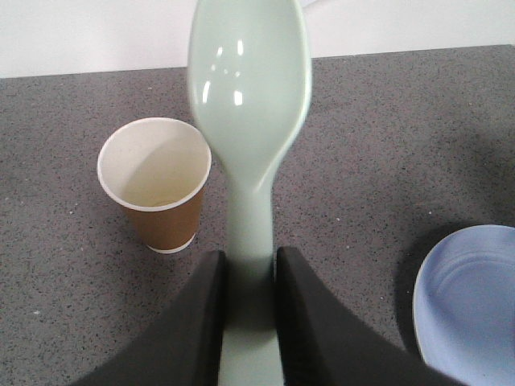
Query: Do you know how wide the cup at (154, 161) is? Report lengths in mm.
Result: 81 mm
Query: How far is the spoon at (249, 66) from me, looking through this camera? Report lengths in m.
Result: 0.118 m
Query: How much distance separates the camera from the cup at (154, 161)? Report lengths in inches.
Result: 14.4 in
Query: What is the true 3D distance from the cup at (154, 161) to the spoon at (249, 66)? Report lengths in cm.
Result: 26.3 cm
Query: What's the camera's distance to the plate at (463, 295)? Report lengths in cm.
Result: 40.2 cm
